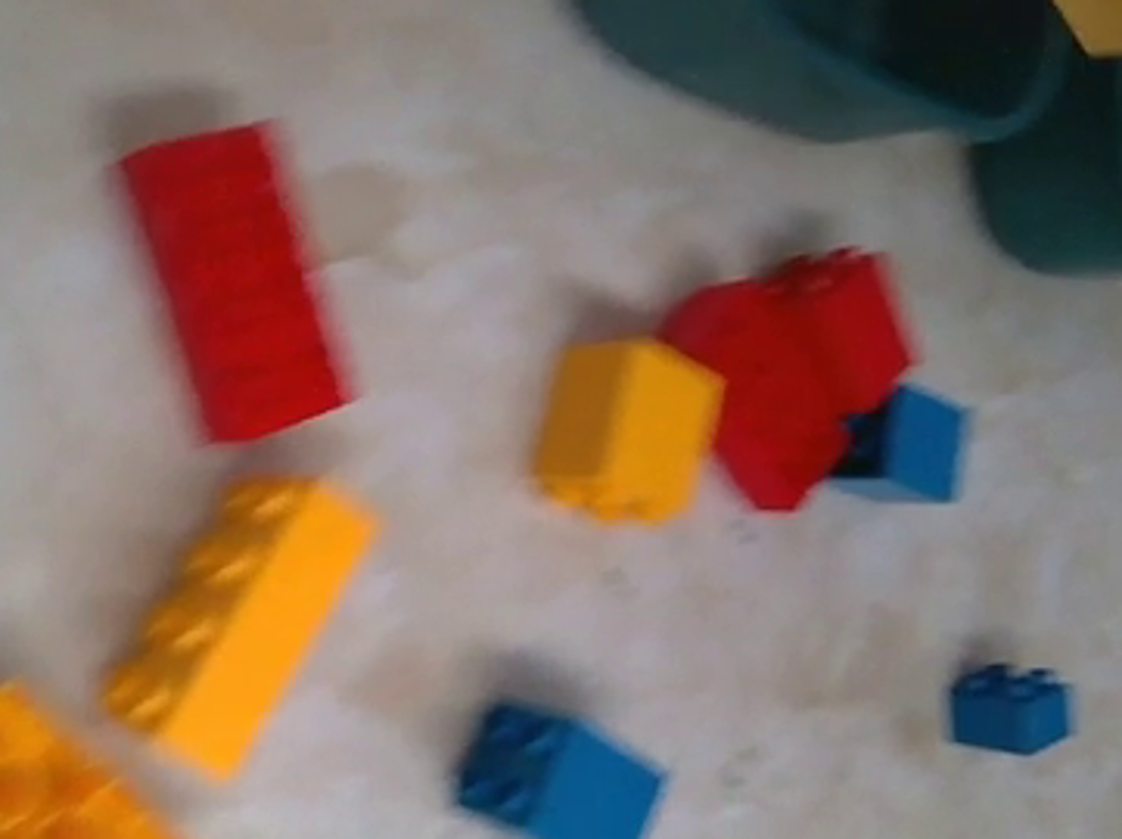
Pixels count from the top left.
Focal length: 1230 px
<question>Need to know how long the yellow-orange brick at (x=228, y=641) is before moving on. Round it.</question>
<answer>Around 6 cm.</answer>
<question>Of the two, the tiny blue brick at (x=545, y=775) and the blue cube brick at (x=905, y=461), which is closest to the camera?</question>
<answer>The tiny blue brick.</answer>
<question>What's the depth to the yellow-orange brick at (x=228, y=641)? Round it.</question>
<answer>Around 24 cm.</answer>
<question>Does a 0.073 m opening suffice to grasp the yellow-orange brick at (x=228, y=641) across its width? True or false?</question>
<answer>True.</answer>
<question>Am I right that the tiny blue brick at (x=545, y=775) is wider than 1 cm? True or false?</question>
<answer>True.</answer>
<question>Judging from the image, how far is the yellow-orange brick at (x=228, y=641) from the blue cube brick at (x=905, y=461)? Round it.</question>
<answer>Around 23 cm.</answer>
